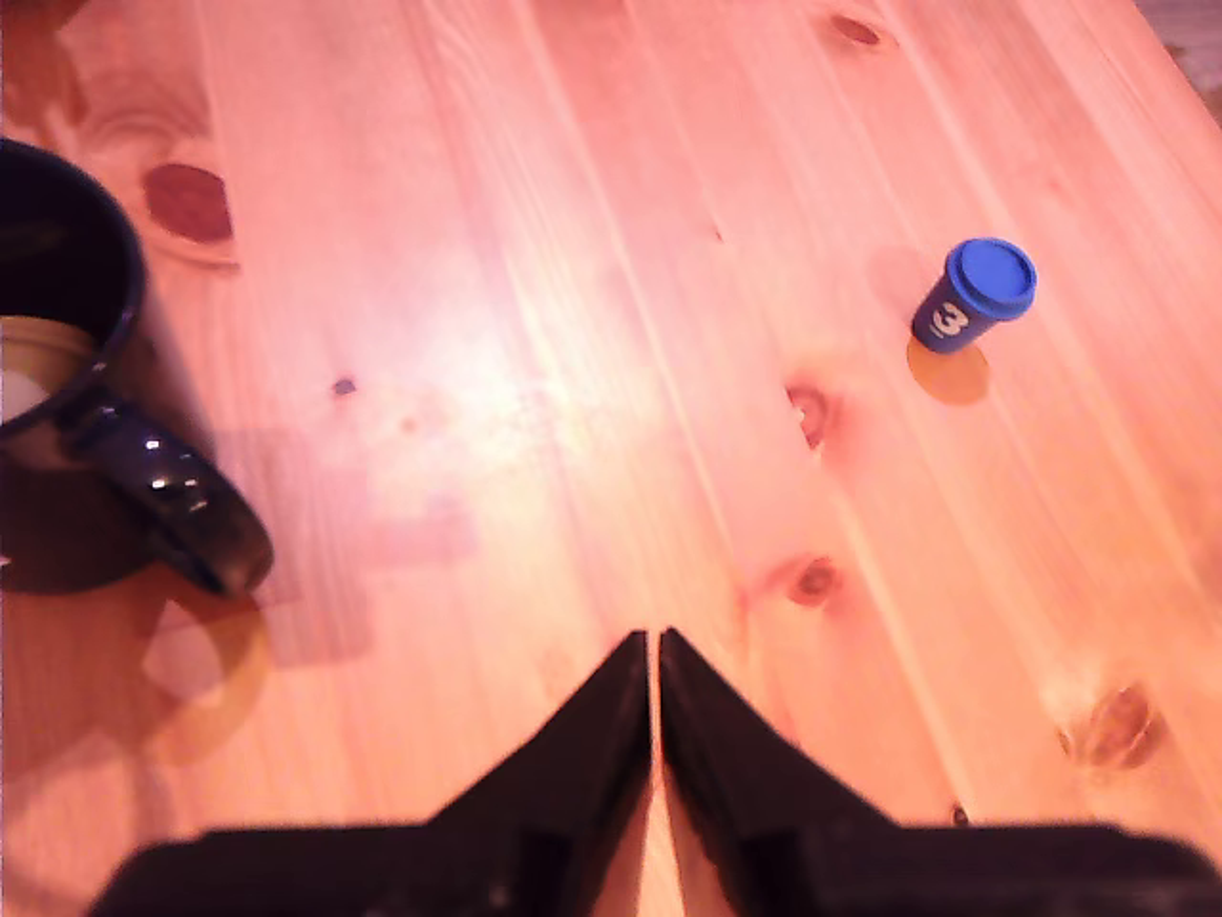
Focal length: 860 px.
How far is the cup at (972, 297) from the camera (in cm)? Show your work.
Real size ≈ 3.0 cm
Edges: (941, 279), (1011, 319)
Size in pixels = sqrt((1011 - 941)^2 + (319 - 279)^2) = 81 px
Depth = focal length * real size / size in pixels = 860 * 3.0 / 81 = 31.9 cm
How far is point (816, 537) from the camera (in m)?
0.315
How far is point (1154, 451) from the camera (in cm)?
36.7
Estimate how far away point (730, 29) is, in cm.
41.6
